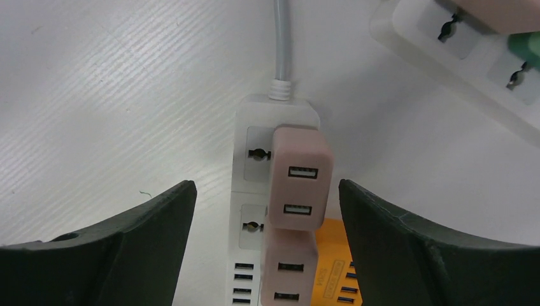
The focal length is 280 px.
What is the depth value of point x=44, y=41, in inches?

6.7 inches

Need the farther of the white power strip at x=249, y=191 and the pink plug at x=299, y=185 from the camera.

the white power strip

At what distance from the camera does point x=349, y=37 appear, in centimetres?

17.1 centimetres

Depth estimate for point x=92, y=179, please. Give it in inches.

7.8 inches

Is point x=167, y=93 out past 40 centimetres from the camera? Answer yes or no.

no

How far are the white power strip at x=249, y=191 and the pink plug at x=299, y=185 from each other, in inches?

2.3 inches

